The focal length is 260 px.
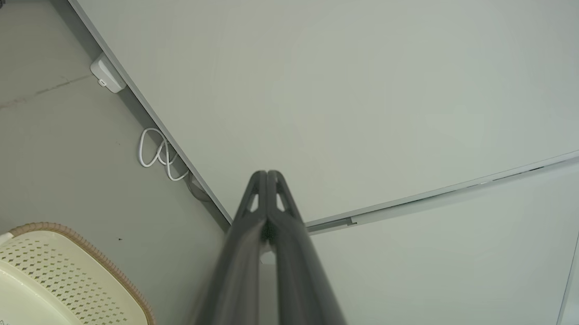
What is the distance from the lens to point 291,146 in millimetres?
768

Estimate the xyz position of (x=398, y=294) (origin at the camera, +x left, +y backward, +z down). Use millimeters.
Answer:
(-487, -1154, 595)

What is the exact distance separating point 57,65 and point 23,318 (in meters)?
0.529

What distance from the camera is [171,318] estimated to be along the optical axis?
0.637m

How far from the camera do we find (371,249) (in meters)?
1.009

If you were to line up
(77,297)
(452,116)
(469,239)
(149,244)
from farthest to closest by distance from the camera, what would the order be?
(469,239) → (452,116) → (149,244) → (77,297)

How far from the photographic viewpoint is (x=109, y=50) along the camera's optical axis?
615mm

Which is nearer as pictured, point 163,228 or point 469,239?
point 163,228

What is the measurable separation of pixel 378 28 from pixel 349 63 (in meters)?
0.097

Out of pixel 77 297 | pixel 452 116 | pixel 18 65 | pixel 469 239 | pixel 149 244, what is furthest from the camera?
pixel 469 239

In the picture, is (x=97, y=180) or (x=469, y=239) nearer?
(x=97, y=180)

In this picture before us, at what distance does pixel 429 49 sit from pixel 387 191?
44.0 centimetres

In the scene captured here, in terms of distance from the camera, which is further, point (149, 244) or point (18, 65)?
point (149, 244)

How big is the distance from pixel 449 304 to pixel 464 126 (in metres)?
0.915

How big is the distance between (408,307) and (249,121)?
1.152 meters

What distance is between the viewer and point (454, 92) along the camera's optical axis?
0.676 metres

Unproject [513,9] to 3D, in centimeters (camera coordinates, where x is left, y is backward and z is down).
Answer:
(-50.7, -56.8, -34.7)

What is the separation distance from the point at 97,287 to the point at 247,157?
0.497 metres

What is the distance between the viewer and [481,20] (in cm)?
58.3

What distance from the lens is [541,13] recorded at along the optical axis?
0.571 metres

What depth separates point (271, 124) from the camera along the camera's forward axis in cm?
72.9

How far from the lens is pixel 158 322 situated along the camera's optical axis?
595 millimetres

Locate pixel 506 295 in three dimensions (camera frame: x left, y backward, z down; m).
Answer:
(-0.956, -1.124, 0.585)
